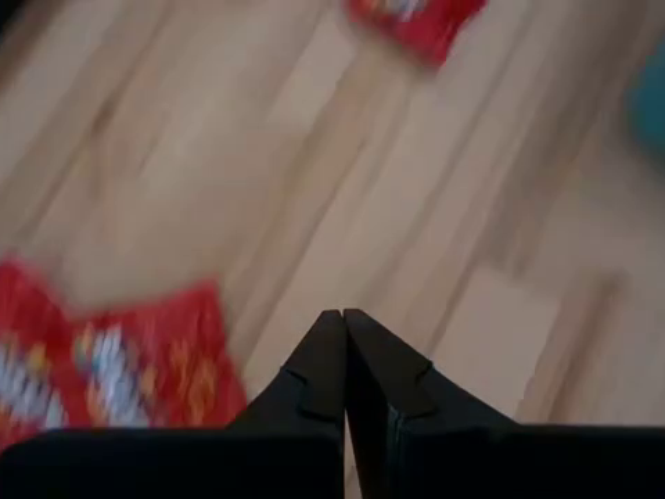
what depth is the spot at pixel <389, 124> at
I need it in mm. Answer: Roughly 216 mm.
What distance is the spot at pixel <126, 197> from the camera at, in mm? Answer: Close to 196 mm.
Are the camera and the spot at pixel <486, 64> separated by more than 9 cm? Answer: Yes
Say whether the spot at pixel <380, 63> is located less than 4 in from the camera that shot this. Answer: No
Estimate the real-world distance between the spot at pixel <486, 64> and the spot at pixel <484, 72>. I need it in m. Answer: My estimate is 0.005 m.
